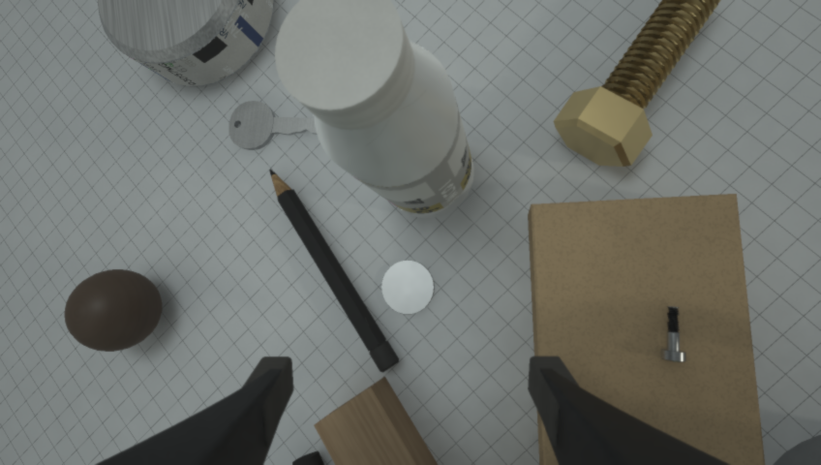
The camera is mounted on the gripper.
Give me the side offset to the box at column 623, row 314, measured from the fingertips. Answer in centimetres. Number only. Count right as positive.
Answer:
7.7
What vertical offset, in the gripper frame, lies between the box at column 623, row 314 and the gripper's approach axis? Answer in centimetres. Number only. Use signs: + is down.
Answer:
-0.8
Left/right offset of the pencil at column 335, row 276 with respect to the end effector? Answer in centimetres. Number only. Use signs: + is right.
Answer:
-3.5
